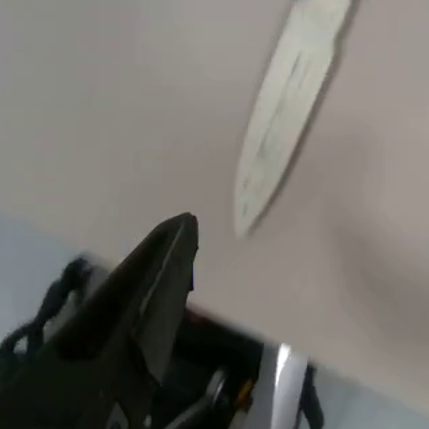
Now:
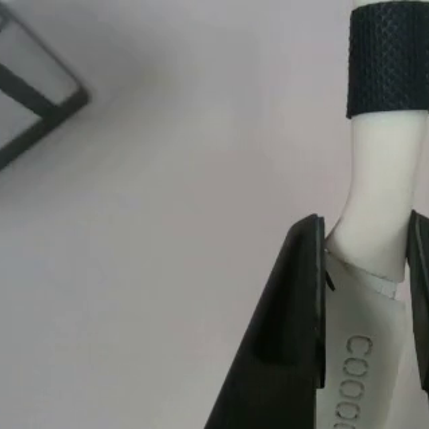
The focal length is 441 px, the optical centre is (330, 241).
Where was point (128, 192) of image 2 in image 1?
out of view
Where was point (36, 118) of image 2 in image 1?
out of view
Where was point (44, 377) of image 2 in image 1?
out of view
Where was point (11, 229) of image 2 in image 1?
out of view
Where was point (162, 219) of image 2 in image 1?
out of view
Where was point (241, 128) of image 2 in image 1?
out of view
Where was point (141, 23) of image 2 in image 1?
out of view
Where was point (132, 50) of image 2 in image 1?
out of view
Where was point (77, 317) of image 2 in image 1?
out of view
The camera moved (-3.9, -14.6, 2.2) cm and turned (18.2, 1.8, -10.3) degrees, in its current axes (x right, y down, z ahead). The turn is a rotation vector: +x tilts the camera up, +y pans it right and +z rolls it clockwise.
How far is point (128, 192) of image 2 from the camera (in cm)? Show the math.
Match in image 1: out of view, so can't triangulate
Depth ≈ 29.2 cm
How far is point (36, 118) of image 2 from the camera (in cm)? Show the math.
Match in image 1: out of view, so can't triangulate
Depth ≈ 30.7 cm
